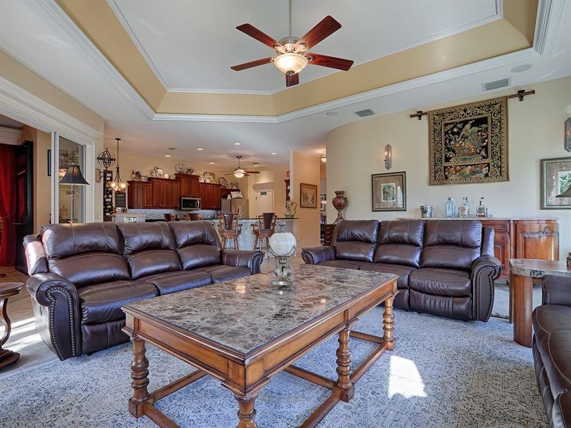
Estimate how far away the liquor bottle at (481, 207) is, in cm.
467.6
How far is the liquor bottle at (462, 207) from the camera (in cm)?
482.0
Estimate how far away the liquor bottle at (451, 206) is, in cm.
494.5
